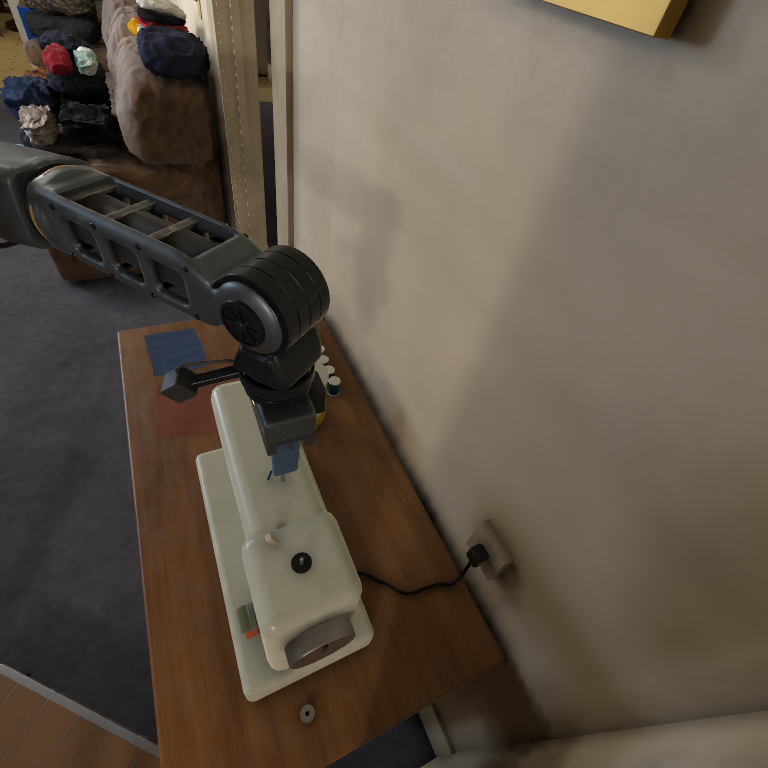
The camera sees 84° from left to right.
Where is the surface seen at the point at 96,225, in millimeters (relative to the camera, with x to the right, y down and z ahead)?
(-233, -128, 345)

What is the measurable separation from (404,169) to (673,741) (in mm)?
790

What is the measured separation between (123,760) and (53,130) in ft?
7.688

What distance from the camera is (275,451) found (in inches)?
16.43

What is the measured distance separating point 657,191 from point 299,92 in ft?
3.242

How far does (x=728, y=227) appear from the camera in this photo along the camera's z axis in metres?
0.315

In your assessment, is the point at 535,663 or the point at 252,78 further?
the point at 252,78

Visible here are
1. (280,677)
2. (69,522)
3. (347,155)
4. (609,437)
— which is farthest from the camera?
(69,522)

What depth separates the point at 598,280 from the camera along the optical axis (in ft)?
1.382

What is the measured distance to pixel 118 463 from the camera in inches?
64.45

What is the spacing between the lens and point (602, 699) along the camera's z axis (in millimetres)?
550

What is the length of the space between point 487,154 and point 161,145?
6.549 feet

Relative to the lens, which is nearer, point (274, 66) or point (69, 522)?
point (274, 66)

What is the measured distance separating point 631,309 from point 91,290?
2610mm

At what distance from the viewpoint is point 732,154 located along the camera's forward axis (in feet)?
0.995

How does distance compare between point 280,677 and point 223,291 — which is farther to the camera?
point 280,677

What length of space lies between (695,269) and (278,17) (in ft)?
3.720

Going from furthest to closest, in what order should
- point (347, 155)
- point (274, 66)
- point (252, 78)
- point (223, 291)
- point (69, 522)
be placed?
point (252, 78), point (69, 522), point (274, 66), point (347, 155), point (223, 291)

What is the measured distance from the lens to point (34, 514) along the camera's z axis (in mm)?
1468

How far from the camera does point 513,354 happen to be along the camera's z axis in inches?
21.94

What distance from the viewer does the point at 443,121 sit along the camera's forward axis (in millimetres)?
580

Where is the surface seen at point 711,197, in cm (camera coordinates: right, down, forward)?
(24.6, -14.0, 32.0)

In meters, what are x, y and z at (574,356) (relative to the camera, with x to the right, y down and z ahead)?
(0.209, -0.030, 0.469)
